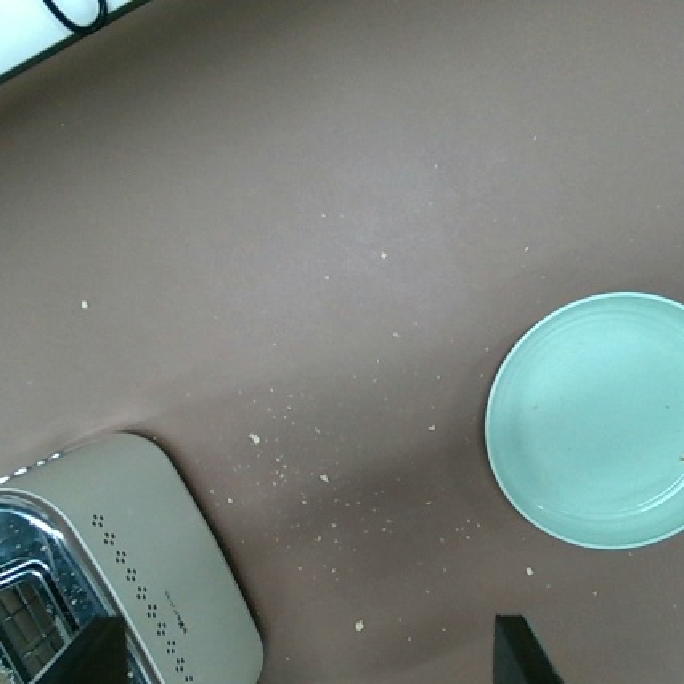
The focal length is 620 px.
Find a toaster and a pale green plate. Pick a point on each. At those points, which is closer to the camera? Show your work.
Toaster: at (95, 530), depth ≈ 37.0 cm
Pale green plate: at (620, 413), depth ≈ 48.4 cm
Depths: 37.0 < 48.4
Closer to the camera: toaster
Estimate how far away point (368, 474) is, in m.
0.511
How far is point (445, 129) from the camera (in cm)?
46.5
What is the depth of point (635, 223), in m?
0.466
